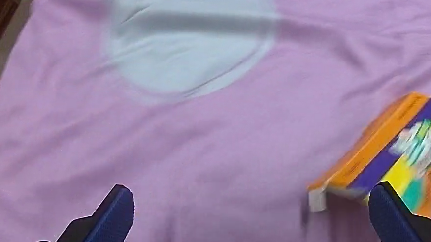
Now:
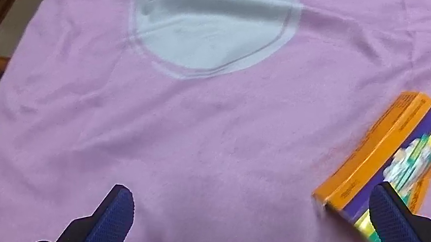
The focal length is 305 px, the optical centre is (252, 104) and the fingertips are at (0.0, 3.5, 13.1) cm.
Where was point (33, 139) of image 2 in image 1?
[19, 170]
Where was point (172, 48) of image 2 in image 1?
[144, 72]
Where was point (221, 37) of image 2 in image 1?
[194, 57]
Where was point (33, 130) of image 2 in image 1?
[18, 162]
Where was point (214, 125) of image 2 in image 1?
[189, 152]
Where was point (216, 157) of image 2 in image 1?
[191, 186]
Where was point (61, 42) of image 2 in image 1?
[40, 71]
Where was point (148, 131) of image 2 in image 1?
[123, 160]
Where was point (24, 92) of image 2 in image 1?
[9, 124]
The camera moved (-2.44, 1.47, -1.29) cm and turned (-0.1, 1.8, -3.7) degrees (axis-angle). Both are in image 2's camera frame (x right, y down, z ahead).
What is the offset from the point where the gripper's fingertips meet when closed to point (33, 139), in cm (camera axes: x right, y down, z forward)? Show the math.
In image 1: (19, 170)
Lens distortion: too large to triangulate
Estimated depth ≈ 20.1 cm
Right of the camera ≈ -17.9 cm
Down from the camera ≈ 2.9 cm
Offset = (right, down, depth) − fingertips = (-17.9, 2.9, 20.1) − (0.0, 3.5, 13.1) = (-17.9, -0.6, 7.0) cm
Is that point where the fingertips would close? no
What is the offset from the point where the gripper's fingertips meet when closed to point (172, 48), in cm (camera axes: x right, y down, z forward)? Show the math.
In image 1: (144, 72)
Lens distortion: small
Without the rotation = (144, 72) rotated by (0.1, -1.8, 3.7) degrees = (135, 64)
Disparity in x = 135 − 172 = -37 px
Pixels from centre = 135 − 252 = -117 px
Depth = (focal length × move right − pixels from centre × move ahead) ÷ disparity = (305 × (-2.44) − (-117) × (-1.29)) ÷ (-37) = (-744.2 − 150.93) ÷ (-37) = -895.13 ÷ (-37) = 24.2 cm
Right of the camera ≈ -6.6 cm
Down from the camera ≈ -4.6 cm
Offset = (right, down, depth) − fingertips = (-6.6, -4.6, 24.2) − (0.0, 3.5, 13.1) = (-6.6, -8.1, 11.1) cm
Is that point where the fingertips would close? no
